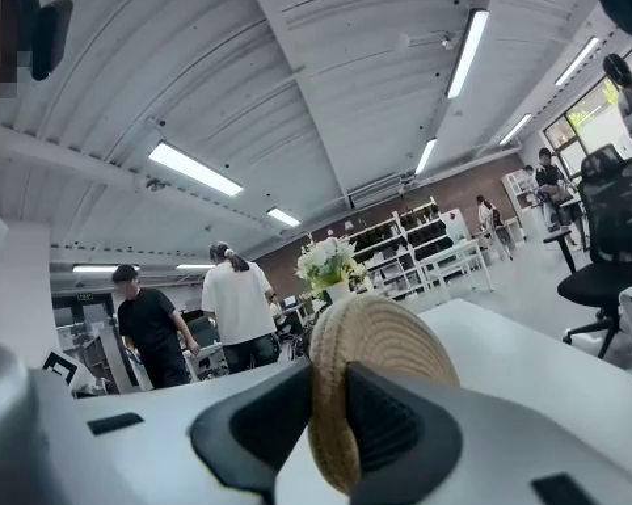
Check whether the distance from the camera to pixel (487,185) is below 3 m.
Answer: No
Which is farther out, pixel (341,127) or pixel (276,210)?
Answer: pixel (276,210)
Tell me the distance between pixel (487,185) and pixel (395,150). I need it in meters. Roughly is fine. Just the number.
Answer: 2.8
Estimate depth: pixel (188,214). I need it in meters. Roughly is fine. Just the number.
Answer: 3.1
Camera distance of pixel (395,150) in meters? Roughly is fine. Just the number.
Answer: 3.4
